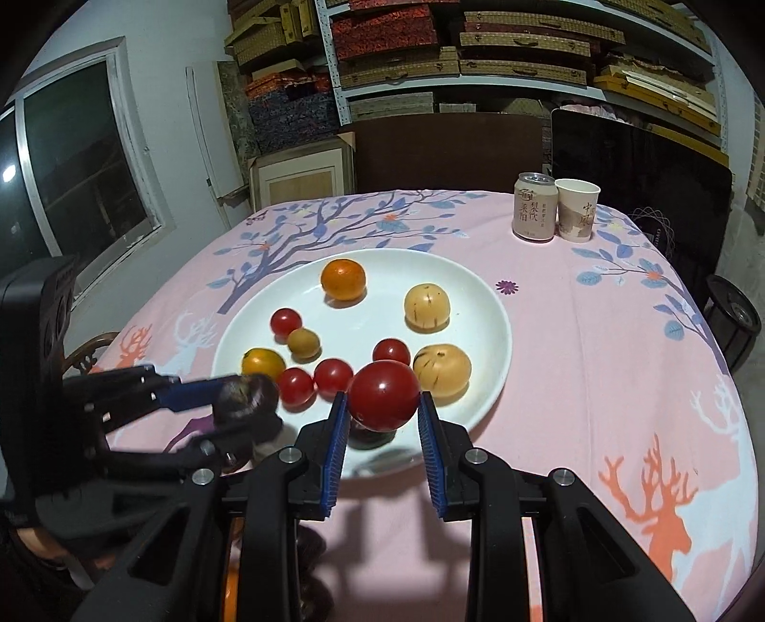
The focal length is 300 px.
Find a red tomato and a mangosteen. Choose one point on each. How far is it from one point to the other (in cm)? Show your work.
Red tomato: pixel (384, 401), depth ≈ 11.1 cm
Mangosteen: pixel (249, 395), depth ≈ 15.0 cm
Difference across the image ≈ 7.6 cm
Depth difference = 15.0 - 11.1 = 3.9 cm
Distance = √(difference across the image² + depth difference²) = √(7.6² + 3.9²) = 8.5 cm
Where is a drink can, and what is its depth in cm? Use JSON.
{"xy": [534, 206], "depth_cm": 33.9}
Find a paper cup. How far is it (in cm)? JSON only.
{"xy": [577, 209], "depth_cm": 32.5}
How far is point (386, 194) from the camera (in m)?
0.57
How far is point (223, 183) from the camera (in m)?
1.30
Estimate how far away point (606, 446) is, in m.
0.15
